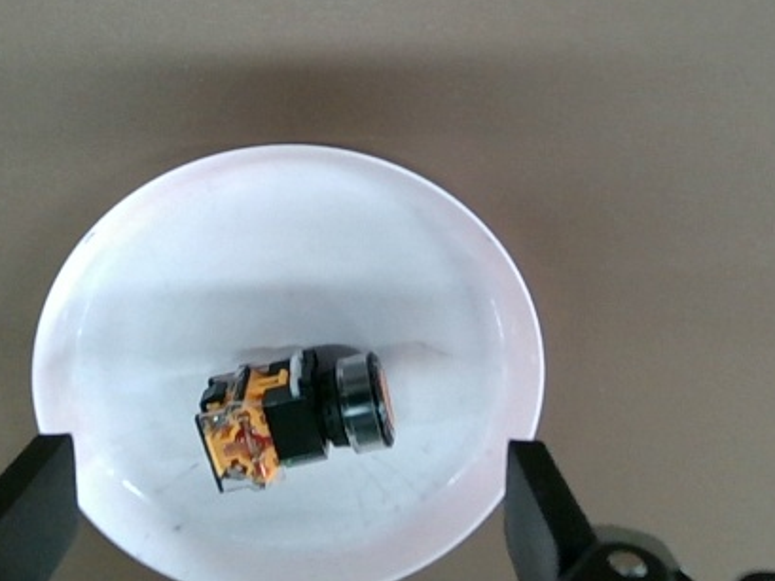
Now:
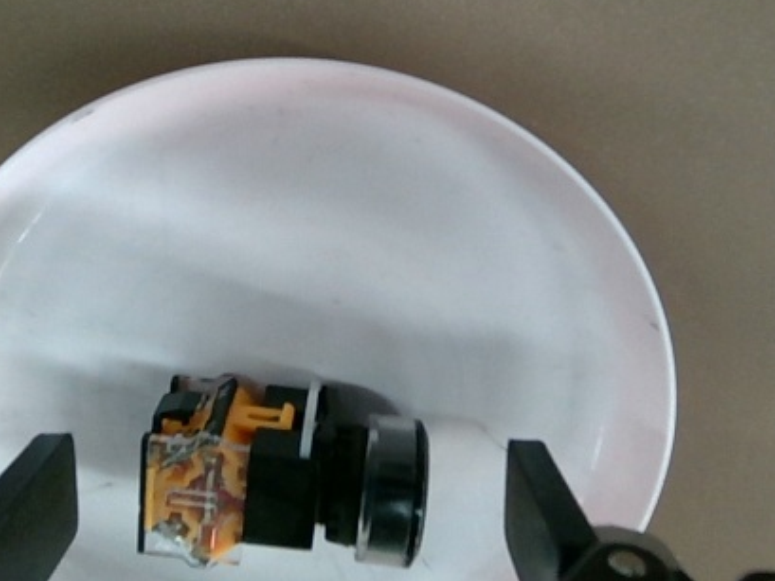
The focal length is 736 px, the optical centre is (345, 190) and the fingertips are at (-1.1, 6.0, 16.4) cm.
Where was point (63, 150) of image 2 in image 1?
[87, 261]
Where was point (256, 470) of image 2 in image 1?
[271, 415]
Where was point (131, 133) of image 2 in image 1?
[125, 236]
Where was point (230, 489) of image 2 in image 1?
[259, 432]
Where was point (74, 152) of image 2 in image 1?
[94, 260]
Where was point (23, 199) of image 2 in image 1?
[75, 299]
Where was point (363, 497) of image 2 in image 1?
[343, 412]
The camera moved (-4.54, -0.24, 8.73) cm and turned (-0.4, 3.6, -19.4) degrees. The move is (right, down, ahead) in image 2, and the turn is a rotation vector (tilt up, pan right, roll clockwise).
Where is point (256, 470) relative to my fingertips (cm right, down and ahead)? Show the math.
Match in image 1: (271, 415)
Lens distortion: small
Without the rotation = (271, 415) rotated by (0.4, -3.6, 19.4) degrees = (154, 367)
Shift in y = 367 − 470 = -103 px
Pixels from centre = 367 − 190 = 177 px
Depth = (focal length × move down − pixels from centre × move ahead) ÷ shift = (736 × (-0.24) − 177 × 8.73) ÷ (-103) = (-176.64 − 1545.21) ÷ (-103) = -1721.85 ÷ (-103) = 16.7 cm
Right of the camera = (x − centre x) × depth ÷ focal length = (256 − 345) × 16.7 ÷ 736 = -2.0 cm
Down from the camera = (y − centre y) × depth ÷ focal length = (470 − 190) × 16.7 ÷ 736 = 6.4 cm
Offset = (right, down, depth) − fingertips = (-2.0, 6.4, 16.7) − (-1.1, 6.0, 16.4) = (-0.9, 0.4, 0.3) cm
Between the fingers? yes
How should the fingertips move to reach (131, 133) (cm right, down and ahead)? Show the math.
Match in image 1: (125, 236)
Lens distortion: small
Without the rotation = (125, 236) rotated by (0.4, -3.6, 19.4) degrees = (72, 147)
Shift in x = 72 − 131 = -59 px
Pixels from centre = 72 − 345 = -273 px
Depth = (focal length × move right − pixels from centre × move ahead) ÷ shift = (736 × (-4.54) − (-273) × 8.73) ÷ (-59) = (-3341.44 − (-2383.29)) ÷ (-59) = -958.15 ÷ (-59) = 16.2 cm
Right of the camera = (x − centre x) × depth ÷ focal length = (131 − 345) × 16.2 ÷ 736 = -4.7 cm
Down from the camera = (y − centre y) × depth ÷ focal length = (133 − 190) × 16.2 ÷ 736 = -1.3 cm
Offset = (right, down, depth) − fingertips = (-4.7, -1.3, 16.2) − (-1.1, 6.0, 16.4) = (-3.6, -7.3, -0.2) cm
Between the fingers? no
